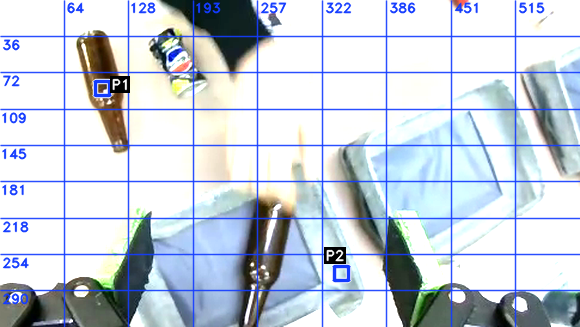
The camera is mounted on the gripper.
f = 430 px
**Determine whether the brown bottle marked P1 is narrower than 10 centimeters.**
Yes.

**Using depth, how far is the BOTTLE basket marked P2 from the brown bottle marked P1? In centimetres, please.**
44.1 centimeters.

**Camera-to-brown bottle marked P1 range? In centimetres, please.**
62.5 centimeters.

